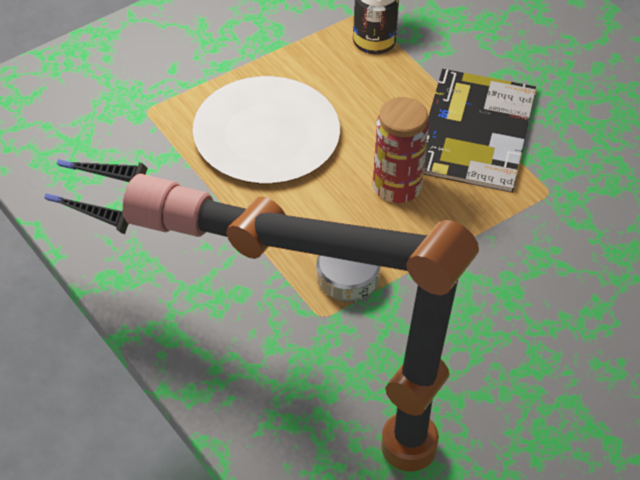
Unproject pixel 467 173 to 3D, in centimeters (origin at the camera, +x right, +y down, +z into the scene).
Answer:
(20.8, -9.4, 199.9)

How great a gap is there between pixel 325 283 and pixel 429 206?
0.712ft

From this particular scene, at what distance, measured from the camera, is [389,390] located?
1.603 metres

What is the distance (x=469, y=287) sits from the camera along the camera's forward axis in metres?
1.883

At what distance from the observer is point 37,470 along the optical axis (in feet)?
8.273

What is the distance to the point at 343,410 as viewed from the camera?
1757 mm

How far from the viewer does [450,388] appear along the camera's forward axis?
1780 mm

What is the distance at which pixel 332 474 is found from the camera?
1.699 m

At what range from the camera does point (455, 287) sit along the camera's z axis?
145.1 cm

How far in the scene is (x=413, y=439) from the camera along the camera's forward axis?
5.477ft

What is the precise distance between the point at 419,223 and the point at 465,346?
8.35 inches

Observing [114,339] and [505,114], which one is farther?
[505,114]

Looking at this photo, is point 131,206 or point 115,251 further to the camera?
point 115,251

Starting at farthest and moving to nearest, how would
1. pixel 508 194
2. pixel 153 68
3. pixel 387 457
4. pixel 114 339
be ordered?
pixel 153 68, pixel 508 194, pixel 114 339, pixel 387 457

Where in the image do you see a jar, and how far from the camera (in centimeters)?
(400,149), 188.4 centimeters

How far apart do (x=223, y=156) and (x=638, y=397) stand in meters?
0.665

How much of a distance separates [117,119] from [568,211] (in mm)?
664

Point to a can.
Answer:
[346, 278]

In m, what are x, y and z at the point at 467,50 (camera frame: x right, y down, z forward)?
(0.227, -0.292, 2.176)
